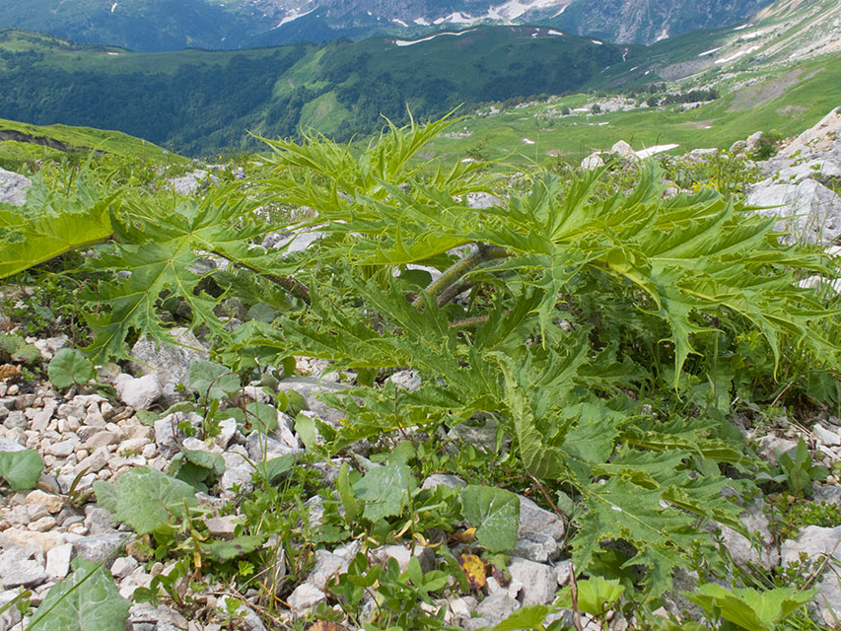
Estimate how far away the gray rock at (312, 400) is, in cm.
374.6
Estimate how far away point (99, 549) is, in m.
2.62
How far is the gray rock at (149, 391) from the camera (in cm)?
367.0
